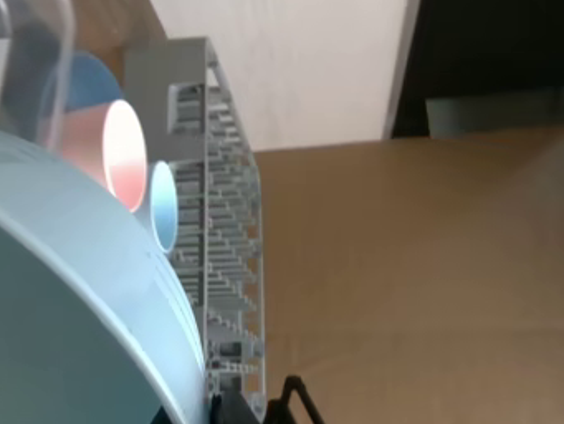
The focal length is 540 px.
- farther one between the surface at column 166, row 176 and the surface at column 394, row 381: surface at column 394, row 381
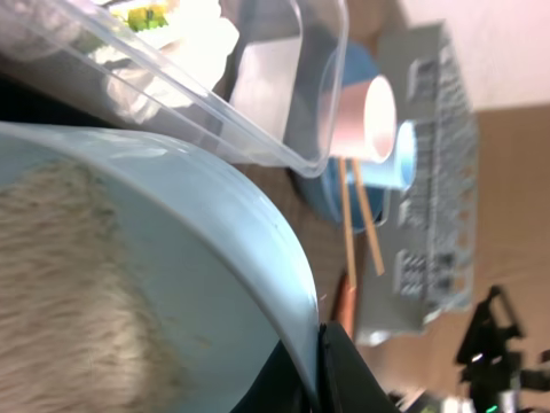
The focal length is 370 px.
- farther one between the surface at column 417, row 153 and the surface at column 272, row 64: surface at column 417, row 153
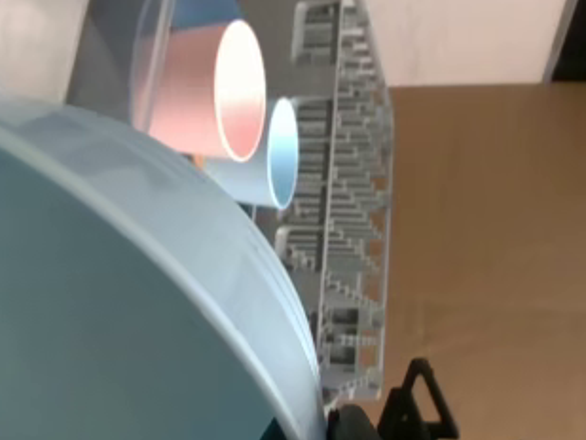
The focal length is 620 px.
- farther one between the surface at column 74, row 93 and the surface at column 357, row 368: surface at column 357, row 368
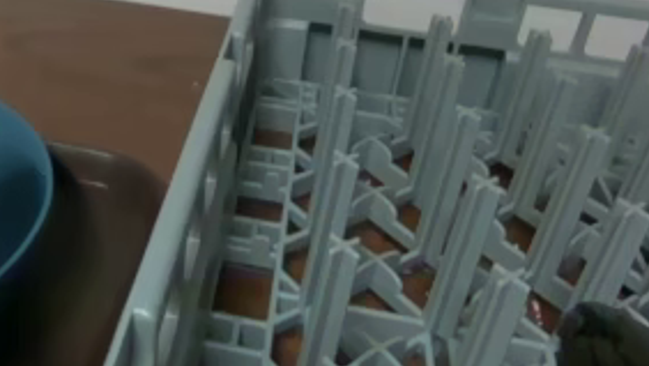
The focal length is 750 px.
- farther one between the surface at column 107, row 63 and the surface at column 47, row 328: surface at column 107, row 63
